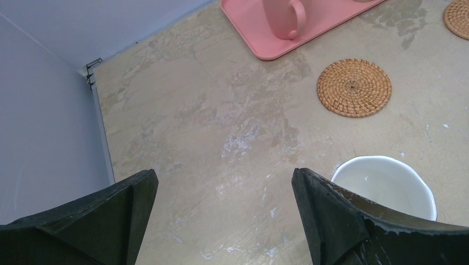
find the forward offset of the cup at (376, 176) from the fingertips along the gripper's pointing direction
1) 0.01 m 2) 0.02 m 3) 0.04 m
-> 3) 0.04 m
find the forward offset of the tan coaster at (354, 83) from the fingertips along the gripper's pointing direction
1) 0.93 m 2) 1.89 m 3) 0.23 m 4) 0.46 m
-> 3) 0.23 m
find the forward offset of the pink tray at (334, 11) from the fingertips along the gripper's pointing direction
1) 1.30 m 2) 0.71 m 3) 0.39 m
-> 3) 0.39 m
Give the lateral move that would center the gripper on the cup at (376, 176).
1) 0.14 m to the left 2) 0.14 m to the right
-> 2) 0.14 m to the right
